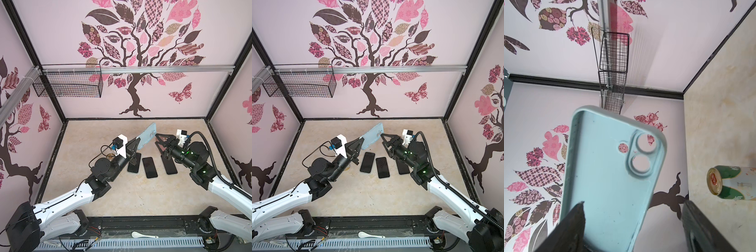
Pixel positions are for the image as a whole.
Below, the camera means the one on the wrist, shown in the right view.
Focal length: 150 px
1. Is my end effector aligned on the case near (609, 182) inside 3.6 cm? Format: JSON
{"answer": true}
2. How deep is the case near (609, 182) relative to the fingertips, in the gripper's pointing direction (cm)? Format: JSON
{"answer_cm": 3.7}
